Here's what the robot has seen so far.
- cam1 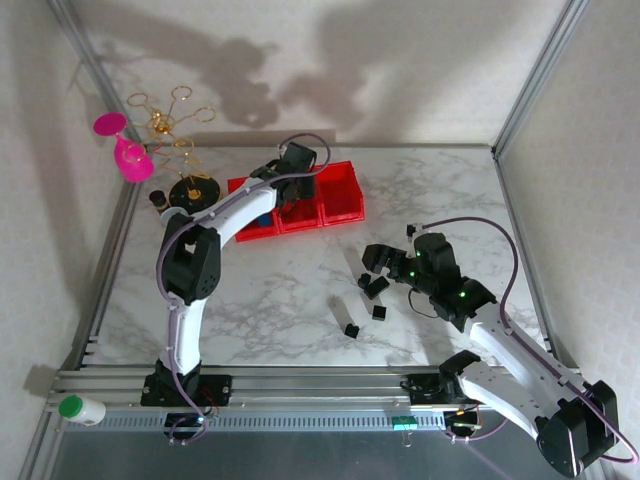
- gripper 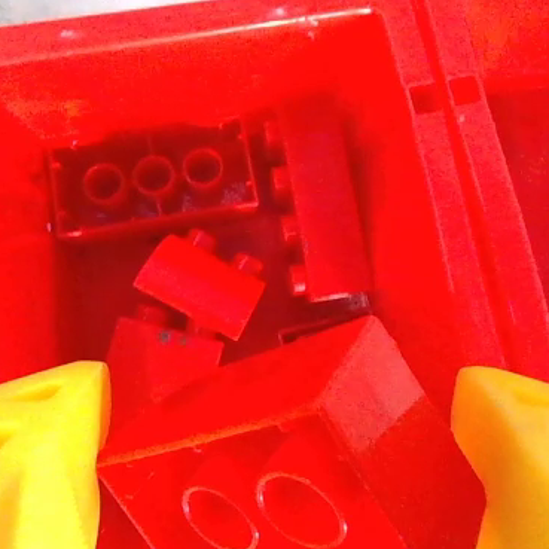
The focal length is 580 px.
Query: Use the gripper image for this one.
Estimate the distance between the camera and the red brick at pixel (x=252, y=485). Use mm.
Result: around 91 millimetres
